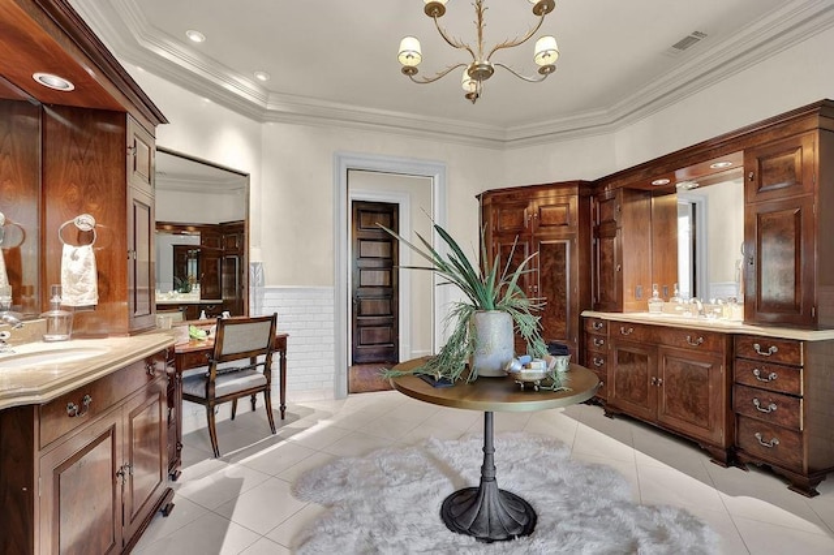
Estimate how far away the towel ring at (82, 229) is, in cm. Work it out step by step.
Endpoints: (57, 230), (96, 230)
Real size ≈ 19.8 cm
Apparent size = 96 − 57 = 39 px
Focal length ≈ 400 px
Distance = focal length × real size / apparent size = 400 × 19.8 / 39 = 203.1 cm
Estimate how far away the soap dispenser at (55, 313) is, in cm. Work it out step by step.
Endpoints: (57, 284), (57, 341)
Real size ≈ 27.0 cm
Apparent size = 341 − 284 = 57 px
Distance = focal length × real size / apparent size = 400 × 27.0 / 57 = 189.5 cm
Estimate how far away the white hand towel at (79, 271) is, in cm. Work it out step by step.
Endpoints: (78, 245), (80, 307)
Real size ≈ 30.6 cm
Apparent size = √((80 − 78)² + (307 − 245)²) = 62 px
Distance = focal length × real size / apparent size = 400 × 30.6 / 62 = 197.4 cm
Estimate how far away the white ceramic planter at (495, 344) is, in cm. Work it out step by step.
Endpoints: (492, 310), (492, 377)
Real size ≈ 30.6 cm
Apparent size = 377 − 310 = 67 px
Distance = focal length × real size / apparent size = 400 × 30.6 / 67 = 182.7 cm
